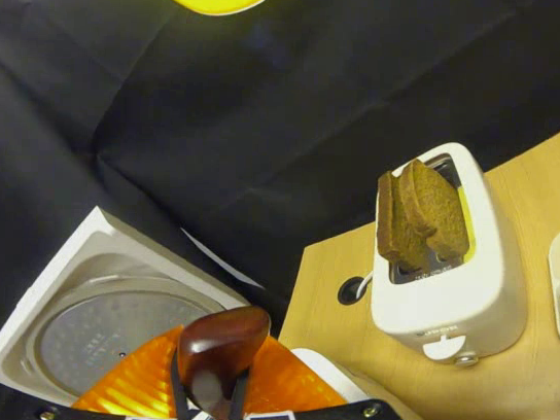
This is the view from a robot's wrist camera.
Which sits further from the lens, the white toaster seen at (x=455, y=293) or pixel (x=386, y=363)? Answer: Pixel (x=386, y=363) is the more distant one.
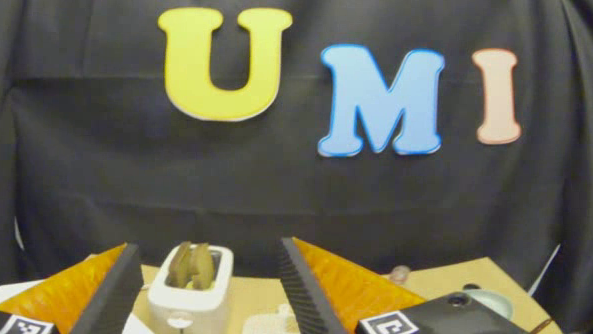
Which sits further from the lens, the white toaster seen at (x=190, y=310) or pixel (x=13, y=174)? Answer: Pixel (x=13, y=174) is the more distant one.
